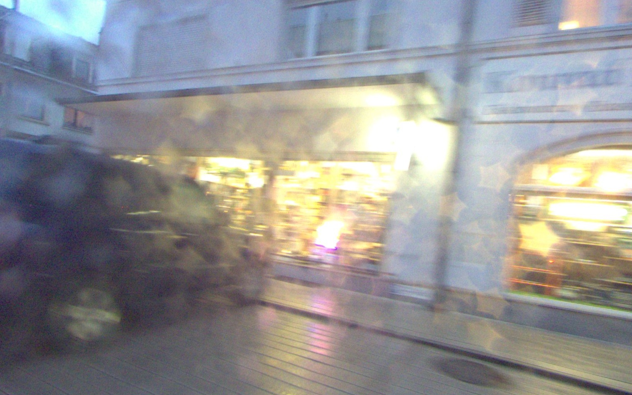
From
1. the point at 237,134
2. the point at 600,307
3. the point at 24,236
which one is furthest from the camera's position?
the point at 237,134

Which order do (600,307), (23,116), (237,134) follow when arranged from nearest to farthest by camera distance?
(600,307) < (237,134) < (23,116)

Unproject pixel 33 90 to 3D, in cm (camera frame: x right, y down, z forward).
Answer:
(-1422, -521, 2029)

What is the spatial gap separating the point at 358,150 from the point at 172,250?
4.80 meters

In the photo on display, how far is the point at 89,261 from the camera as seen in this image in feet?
11.3

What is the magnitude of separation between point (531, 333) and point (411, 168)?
3.30 metres

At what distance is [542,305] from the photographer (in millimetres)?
6638

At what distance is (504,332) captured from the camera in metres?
6.76

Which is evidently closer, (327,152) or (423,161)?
(423,161)

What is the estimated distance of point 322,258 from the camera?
8871 mm

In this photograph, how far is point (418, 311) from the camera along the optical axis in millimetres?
7207

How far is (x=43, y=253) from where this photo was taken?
3.18 meters

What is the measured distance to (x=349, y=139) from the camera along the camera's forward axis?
332 inches

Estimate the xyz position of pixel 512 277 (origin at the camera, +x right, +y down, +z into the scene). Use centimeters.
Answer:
(345, 137, 736)

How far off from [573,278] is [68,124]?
2374cm

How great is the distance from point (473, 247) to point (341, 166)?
3.10 metres

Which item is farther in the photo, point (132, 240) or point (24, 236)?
point (132, 240)

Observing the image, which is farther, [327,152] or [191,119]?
[191,119]

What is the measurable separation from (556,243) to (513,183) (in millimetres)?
1599

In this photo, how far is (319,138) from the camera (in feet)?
28.6

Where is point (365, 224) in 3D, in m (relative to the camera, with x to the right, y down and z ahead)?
(0.96, 0.52, 8.17)

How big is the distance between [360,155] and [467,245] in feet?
8.52

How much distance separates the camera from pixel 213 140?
32.7 feet
